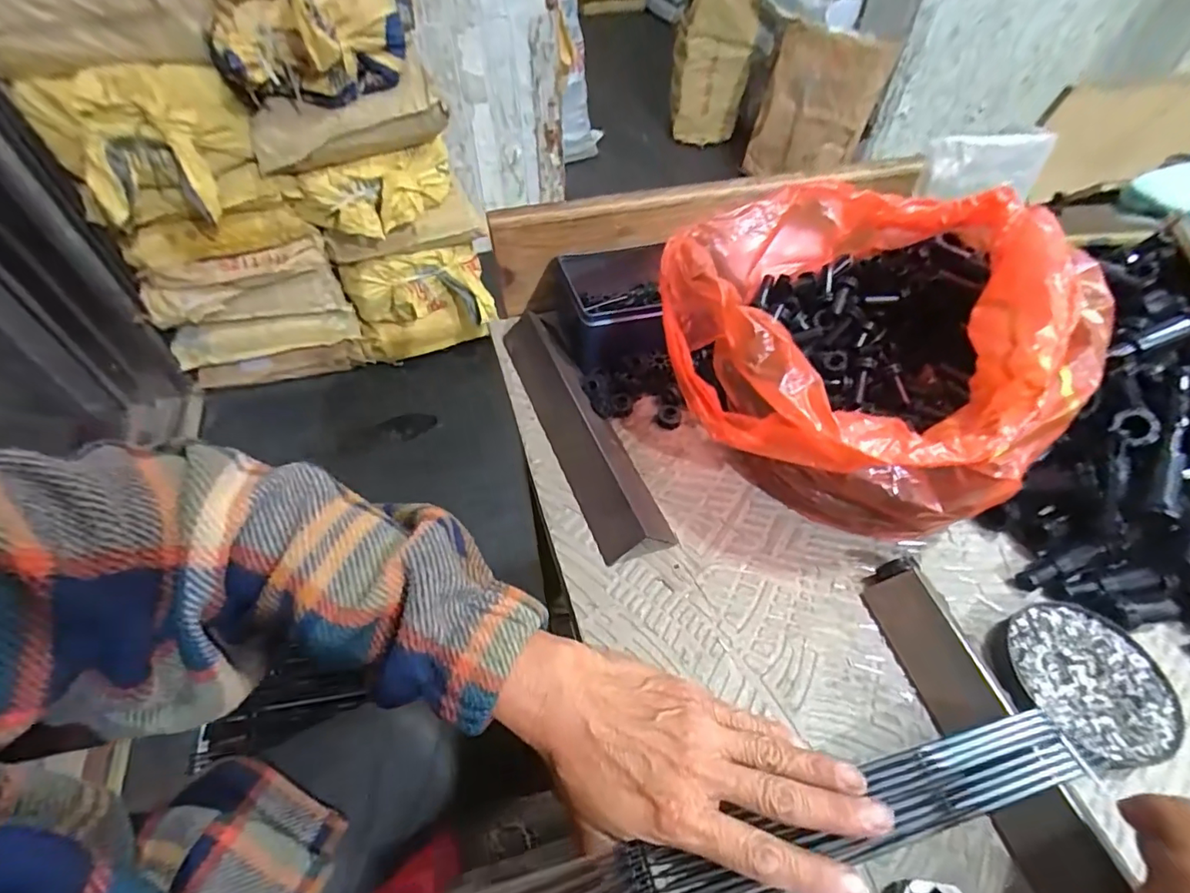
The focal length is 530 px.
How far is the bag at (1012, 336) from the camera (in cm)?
38.2
